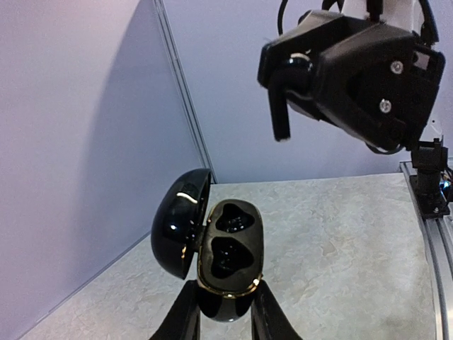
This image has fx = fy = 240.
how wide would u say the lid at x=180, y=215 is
For the lid at x=180, y=215, the width is 1.7 centimetres.
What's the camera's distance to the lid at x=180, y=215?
Along the camera's viewing axis, the lid at x=180, y=215 is 7.7 centimetres out.
